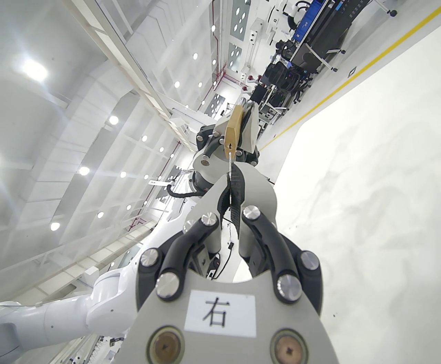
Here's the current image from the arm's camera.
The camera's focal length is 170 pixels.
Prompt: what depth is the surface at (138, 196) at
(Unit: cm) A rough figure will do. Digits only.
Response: 569

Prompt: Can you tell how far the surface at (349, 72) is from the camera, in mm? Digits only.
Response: 2065

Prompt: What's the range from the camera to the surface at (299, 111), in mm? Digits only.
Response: 3460

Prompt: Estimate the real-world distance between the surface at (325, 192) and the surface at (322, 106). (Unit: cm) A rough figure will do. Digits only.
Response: 275

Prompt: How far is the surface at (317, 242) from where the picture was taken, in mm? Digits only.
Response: 259

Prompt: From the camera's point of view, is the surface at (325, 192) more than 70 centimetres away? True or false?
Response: false

